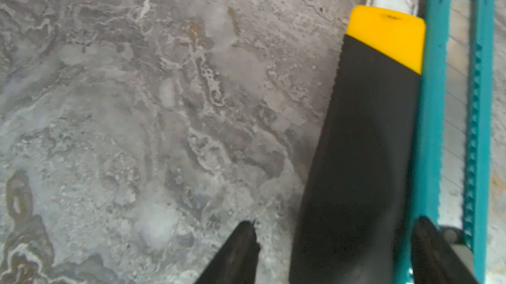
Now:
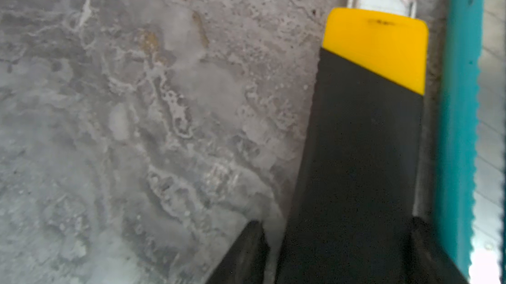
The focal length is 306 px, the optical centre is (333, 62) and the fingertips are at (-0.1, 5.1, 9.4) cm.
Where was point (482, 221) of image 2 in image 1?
[448, 171]
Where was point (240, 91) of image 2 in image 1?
[263, 70]
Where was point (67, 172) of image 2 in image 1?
[124, 132]
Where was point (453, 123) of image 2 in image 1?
[427, 93]
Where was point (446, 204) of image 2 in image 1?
[419, 155]
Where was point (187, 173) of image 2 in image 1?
[219, 135]
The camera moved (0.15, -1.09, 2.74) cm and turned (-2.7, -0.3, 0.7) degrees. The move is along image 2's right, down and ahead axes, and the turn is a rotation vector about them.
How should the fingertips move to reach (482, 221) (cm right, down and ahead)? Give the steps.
Same point in image 1: (448, 171)
Lens distortion: small
With the camera's turn undone = (448, 171) rotated by (2.7, 0.3, -0.7) degrees = (449, 154)
Parallax in y = 154 - 221 = -67 px
Pixels from centre = 154 - 62 = 92 px
Depth = (focal length * move down - pixels from centre * move ahead) / parallax = (306 * (-1.09) - 92 * 2.74) / (-67) = (-333.54 - 252.08) / (-67) = -585.62 / (-67) = 8.7 cm
Right of the camera: about 4.3 cm
Down from the camera: about 4.2 cm
From the fingertips = (right, down, depth) - fingertips = (4.3, 4.2, 8.7) - (-0.1, 5.1, 9.4) = (4.4, -0.9, -0.7) cm
Between the fingers? maybe
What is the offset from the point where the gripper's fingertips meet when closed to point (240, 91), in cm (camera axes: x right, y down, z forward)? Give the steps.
Same point in image 1: (263, 70)
Lens distortion: small
With the camera's turn undone = (263, 70) rotated by (2.7, 0.3, -0.7) degrees = (265, 56)
Parallax in y = 56 - 91 = -35 px
Pixels from centre = 56 - 62 = -6 px
Depth = (focal length * move down - pixels from centre * move ahead) / parallax = (306 * (-1.09) - (-6) * 2.74) / (-35) = (-333.54 - (-16.44)) / (-35) = -317.1 / (-35) = 9.1 cm
Right of the camera = (x - centre x) * depth / focal length = (240 - 333) * 9.1 / 306 = -2.8 cm
Down from the camera = (y - centre y) * depth / focal length = (91 - 62) * 9.1 / 306 = 0.9 cm
From the fingertips = (right, down, depth) - fingertips = (-2.8, 0.9, 9.1) - (-0.1, 5.1, 9.4) = (-2.7, -4.2, -0.3) cm
Between the fingers? no
